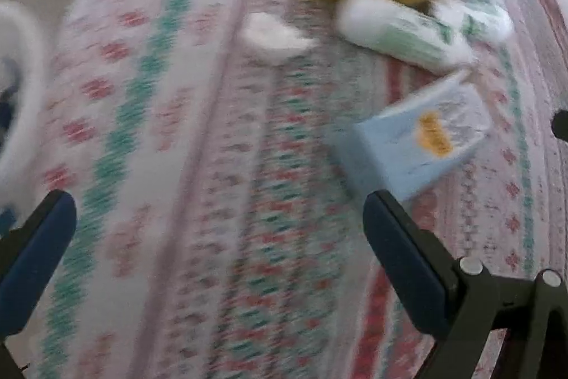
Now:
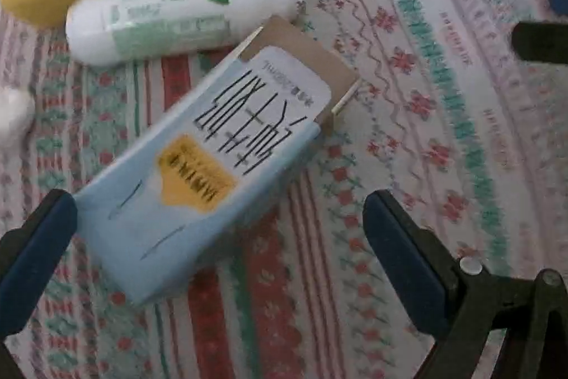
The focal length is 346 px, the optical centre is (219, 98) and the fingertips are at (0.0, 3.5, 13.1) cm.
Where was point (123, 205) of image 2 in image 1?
[397, 138]
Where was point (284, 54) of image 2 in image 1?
[475, 91]
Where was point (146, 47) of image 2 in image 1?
[392, 47]
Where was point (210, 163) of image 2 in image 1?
[443, 132]
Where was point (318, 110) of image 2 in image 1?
[486, 129]
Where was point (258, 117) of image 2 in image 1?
[464, 119]
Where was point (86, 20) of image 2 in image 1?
[375, 11]
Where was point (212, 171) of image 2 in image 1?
[444, 137]
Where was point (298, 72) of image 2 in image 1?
[480, 105]
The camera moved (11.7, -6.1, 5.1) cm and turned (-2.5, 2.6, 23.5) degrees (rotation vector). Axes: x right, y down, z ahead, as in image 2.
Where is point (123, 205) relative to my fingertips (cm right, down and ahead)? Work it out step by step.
In image 1: (397, 138)
Lens distortion: too large to triangulate
Depth by eye ≈ 11.3 cm
Right of the camera ≈ -3.3 cm
Down from the camera ≈ 3.7 cm
Offset = (right, down, depth) - fingertips = (-3.3, 3.7, 11.3) - (0.0, 3.5, 13.1) = (-3.3, 0.2, -1.8) cm
Would closing now pinch that exact spot? maybe
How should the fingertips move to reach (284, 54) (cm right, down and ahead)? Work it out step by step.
In image 1: (475, 91)
Lens distortion: too large to triangulate
Depth by eye ≈ 13.5 cm
Right of the camera = (x - centre x) * depth / focal length = (284 - 219) * 13.5 / 346 = 2.5 cm
Down from the camera = (y - centre y) * depth / focal length = (54 - 98) * 13.5 / 346 = -1.7 cm
Offset = (right, down, depth) - fingertips = (2.5, -1.7, 13.5) - (0.0, 3.5, 13.1) = (2.5, -5.2, 0.4) cm
Would closing now pinch that exact spot? no
